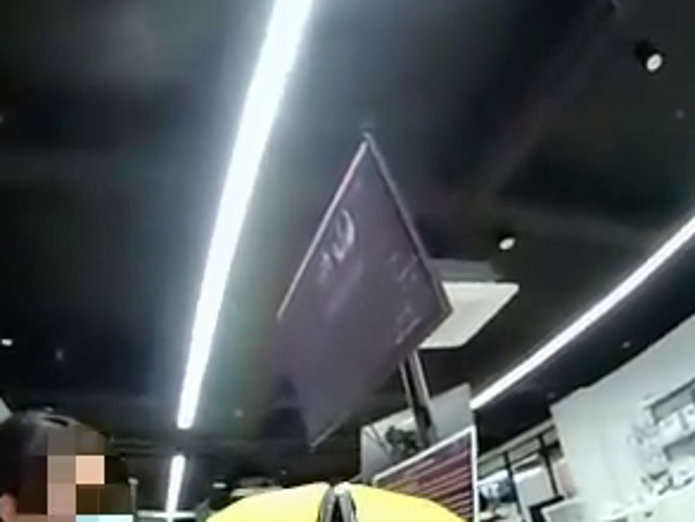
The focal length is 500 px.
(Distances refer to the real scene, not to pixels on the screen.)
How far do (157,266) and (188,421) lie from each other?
2.20 meters

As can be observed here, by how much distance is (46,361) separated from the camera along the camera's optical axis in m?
3.57

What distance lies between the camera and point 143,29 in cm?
182.3

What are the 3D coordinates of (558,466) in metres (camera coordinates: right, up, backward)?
(2.332, -2.259, -4.843)

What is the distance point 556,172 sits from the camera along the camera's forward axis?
109.49 inches

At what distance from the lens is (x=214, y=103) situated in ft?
7.16

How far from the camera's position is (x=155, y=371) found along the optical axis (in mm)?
3883

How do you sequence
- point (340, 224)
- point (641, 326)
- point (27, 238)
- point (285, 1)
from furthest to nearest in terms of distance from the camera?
point (641, 326), point (27, 238), point (285, 1), point (340, 224)

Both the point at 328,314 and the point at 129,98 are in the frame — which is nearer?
the point at 328,314

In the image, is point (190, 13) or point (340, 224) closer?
point (340, 224)

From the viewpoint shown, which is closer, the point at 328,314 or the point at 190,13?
the point at 328,314

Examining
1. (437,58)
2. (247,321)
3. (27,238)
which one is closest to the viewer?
(437,58)

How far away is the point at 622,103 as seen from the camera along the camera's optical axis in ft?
7.94

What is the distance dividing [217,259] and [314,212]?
24.17 inches

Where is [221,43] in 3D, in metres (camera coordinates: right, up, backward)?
(-0.535, 0.929, -1.953)

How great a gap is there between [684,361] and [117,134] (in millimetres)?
5507

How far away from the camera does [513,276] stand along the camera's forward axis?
3.56 metres

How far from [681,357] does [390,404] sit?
322.5cm

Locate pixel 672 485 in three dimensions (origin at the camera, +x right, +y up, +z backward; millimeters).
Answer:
(3317, -2281, -3936)

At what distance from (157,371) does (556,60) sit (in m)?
3.65

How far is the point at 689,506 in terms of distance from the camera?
8.145ft

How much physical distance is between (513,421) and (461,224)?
3442 mm

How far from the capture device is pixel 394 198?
77.6 cm
